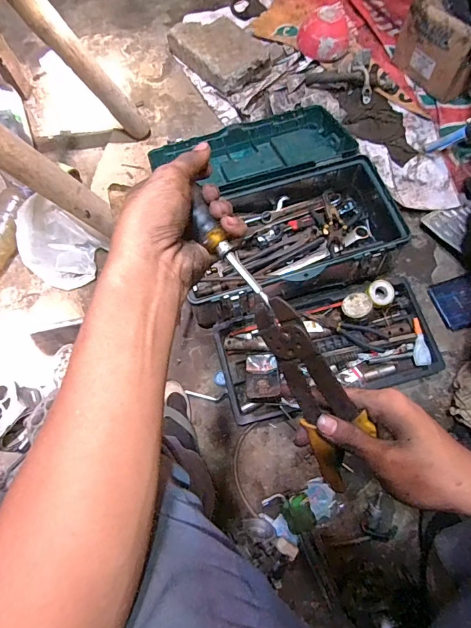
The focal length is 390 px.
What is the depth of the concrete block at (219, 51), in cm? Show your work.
Edge pixels: (173, 26), (260, 78)
True size ~ 28.9 cm
Size in pixels = sqrt((260 - 173)**2 + (78 - 26)**2) = 101 px
Distance from the camera = focal length * true size / size in pixels = 390 * 28.9 / 101 = 111.6 cm
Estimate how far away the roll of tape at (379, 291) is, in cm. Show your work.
Edge pixels: (381, 279), (381, 307)
True size ~ 6.0 cm
Size in pixels = 307 - 279 = 28 px
Distance from the camera = focal length * true size / size in pixels = 390 * 6.0 / 28 = 83.6 cm
